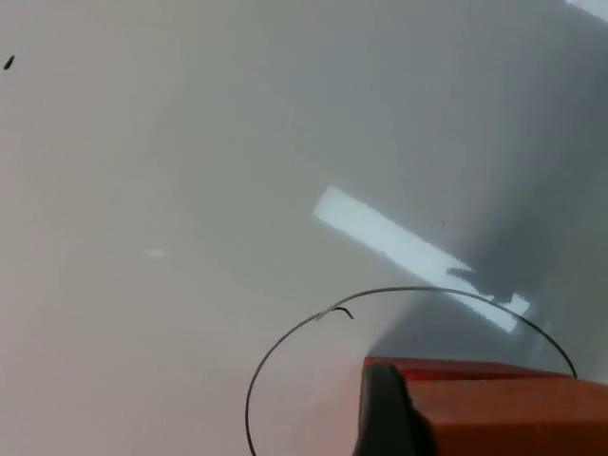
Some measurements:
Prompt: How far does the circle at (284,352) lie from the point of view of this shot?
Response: The circle at (284,352) sits about 21.1 cm away.

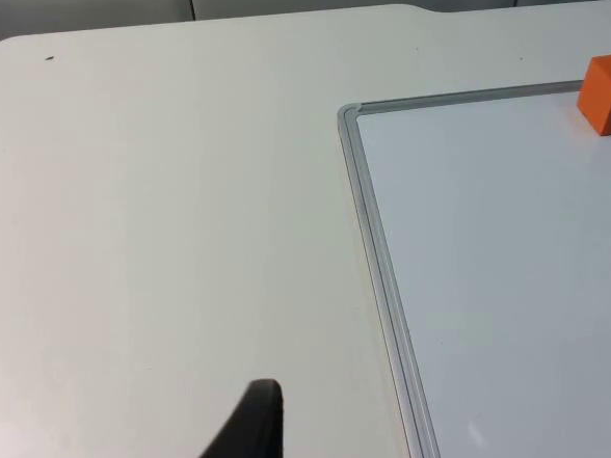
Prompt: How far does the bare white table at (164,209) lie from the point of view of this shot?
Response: The bare white table at (164,209) sits about 53.9 cm away.

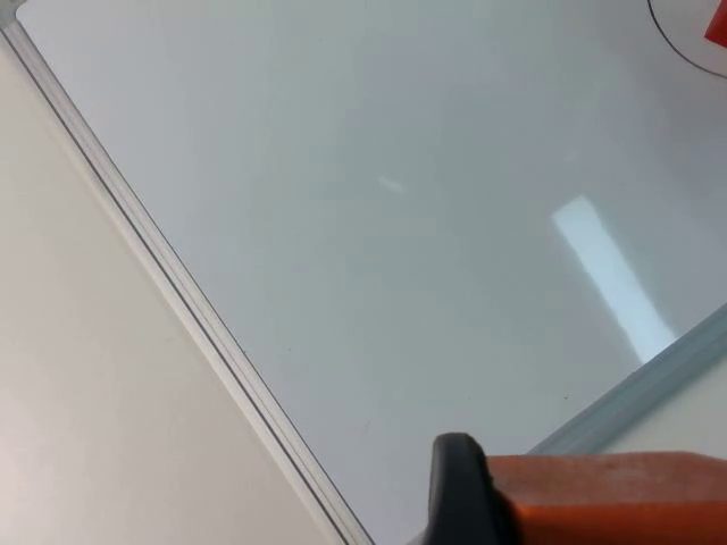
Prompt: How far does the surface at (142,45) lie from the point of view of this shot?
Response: The surface at (142,45) sits about 40.2 cm away.

